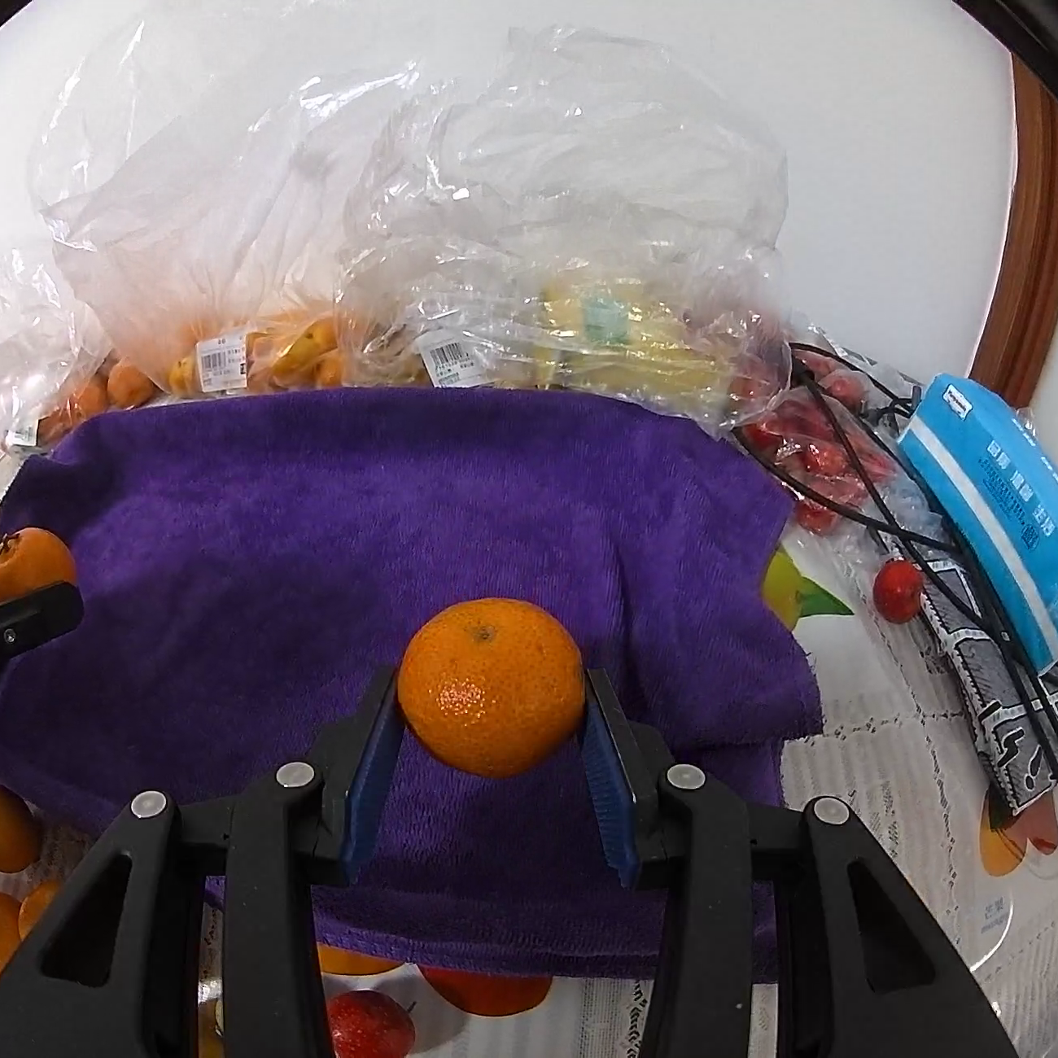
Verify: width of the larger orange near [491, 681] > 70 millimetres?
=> No
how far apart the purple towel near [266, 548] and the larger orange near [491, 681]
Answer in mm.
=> 144
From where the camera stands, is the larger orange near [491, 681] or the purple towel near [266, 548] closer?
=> larger orange
